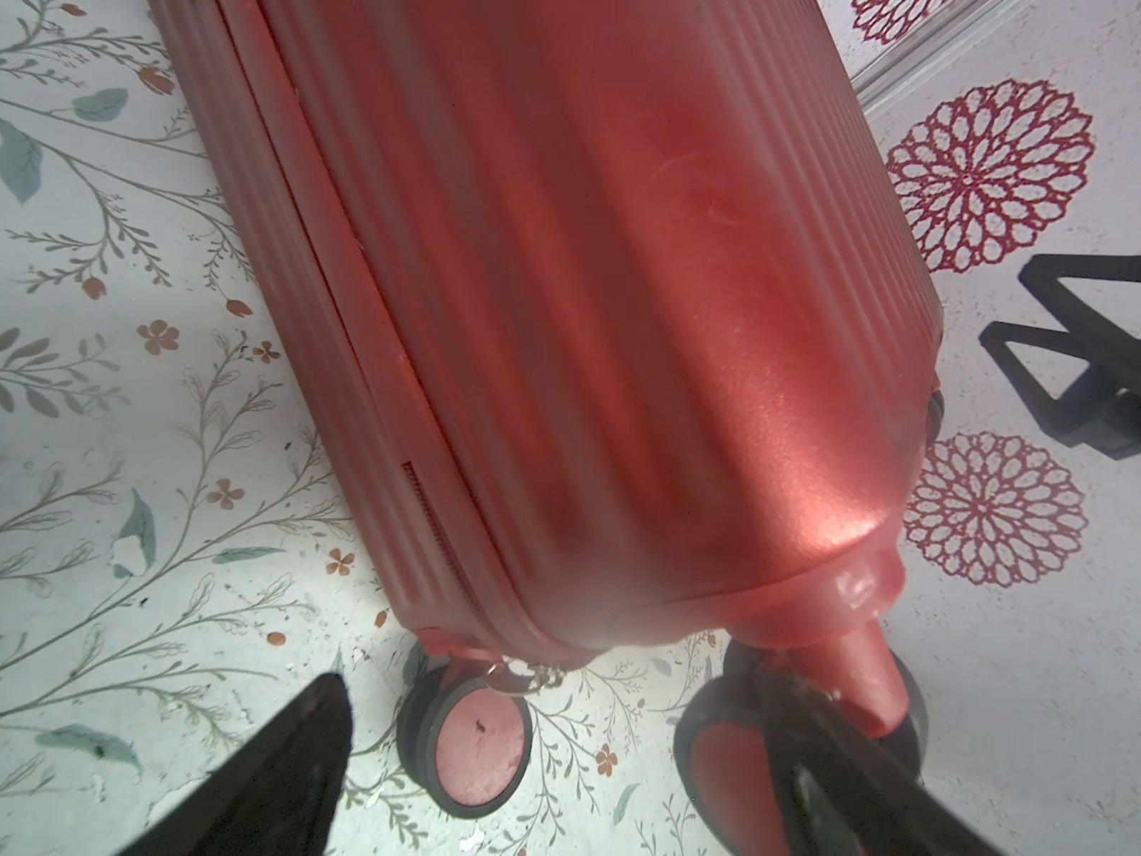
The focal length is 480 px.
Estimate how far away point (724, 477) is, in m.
0.10
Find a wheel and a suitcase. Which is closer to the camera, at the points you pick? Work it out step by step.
Wheel: at (462, 726), depth ≈ 21.8 cm
Suitcase: at (576, 236), depth ≈ 11.0 cm
Compare the depths: 11.0 < 21.8
Answer: suitcase
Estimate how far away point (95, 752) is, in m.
0.18
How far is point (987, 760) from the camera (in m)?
0.58
